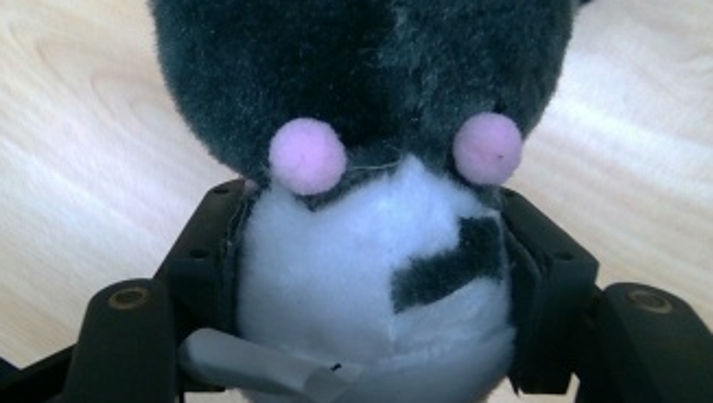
> Give me the range from the camera to the small grey-and-white plush toy @ (372,156). Measure in millimetres. Roughly is fine. Digits only.
72
> If you measured straight from the small grey-and-white plush toy @ (372,156) to the surface at (361,123) with a ruler, what would you get in millimetres? Roughly is fine. Digits only.
5
> Find the distance between the surface at (427,167) and the camera. Measure in millimetres. Roughly is fine. Digits only.
74
> What's the distance between the surface at (427,167) and the surface at (53,204) in millimetres? Roughly is fine. Digits only.
207
> How far is the surface at (532,298) from where the picture was taken in millimetres? Roughly is fine. Digits only.
78
> camera to the surface at (484,266) distance pls
Measure in millimetres. Roughly is fine. Digits only.
79
> How far into the scene is the surface at (53,204), counting from the camera in millimetres? Roughly is fine. Digits only.
213
